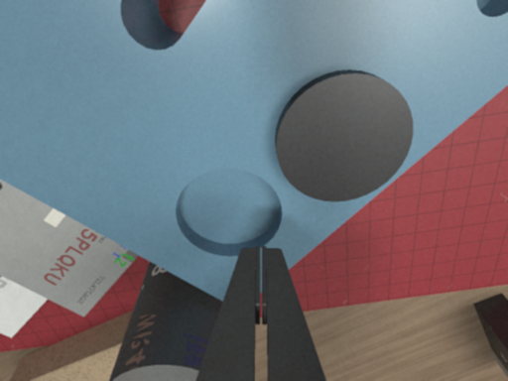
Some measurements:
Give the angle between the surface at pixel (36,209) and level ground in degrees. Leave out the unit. 13
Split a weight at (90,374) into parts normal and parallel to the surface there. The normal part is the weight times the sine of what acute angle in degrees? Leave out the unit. 90
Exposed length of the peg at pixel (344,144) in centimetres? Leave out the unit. 0.7
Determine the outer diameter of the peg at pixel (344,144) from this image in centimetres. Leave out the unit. 5.2
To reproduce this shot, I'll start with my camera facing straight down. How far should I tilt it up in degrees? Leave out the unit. 30
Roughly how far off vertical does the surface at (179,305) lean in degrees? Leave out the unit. 0
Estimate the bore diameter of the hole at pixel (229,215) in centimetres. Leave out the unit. 4.8
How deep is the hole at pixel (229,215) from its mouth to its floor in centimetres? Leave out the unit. 1.0
